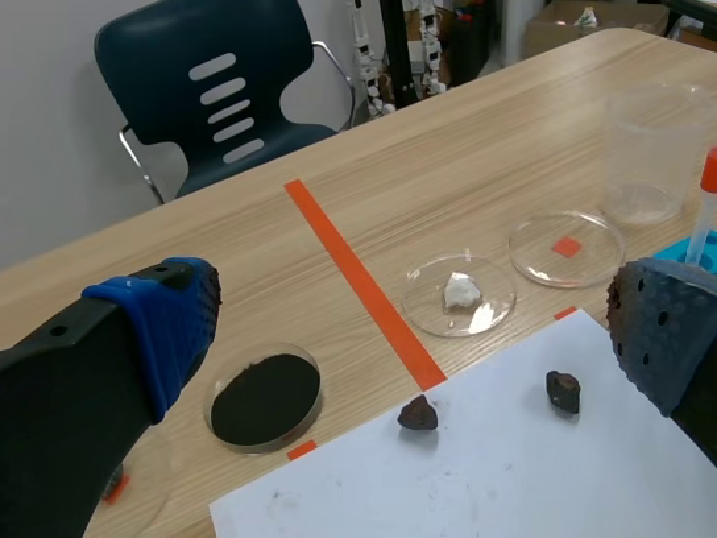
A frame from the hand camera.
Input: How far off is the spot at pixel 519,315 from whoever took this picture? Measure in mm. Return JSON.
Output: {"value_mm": 391}
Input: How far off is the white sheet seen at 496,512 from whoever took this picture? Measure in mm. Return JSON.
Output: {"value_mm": 289}
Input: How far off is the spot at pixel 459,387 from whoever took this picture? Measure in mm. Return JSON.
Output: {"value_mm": 354}
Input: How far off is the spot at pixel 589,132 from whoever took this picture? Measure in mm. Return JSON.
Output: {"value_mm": 552}
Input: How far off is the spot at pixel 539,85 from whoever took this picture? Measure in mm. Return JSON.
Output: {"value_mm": 648}
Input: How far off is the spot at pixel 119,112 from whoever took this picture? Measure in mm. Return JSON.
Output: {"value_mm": 1128}
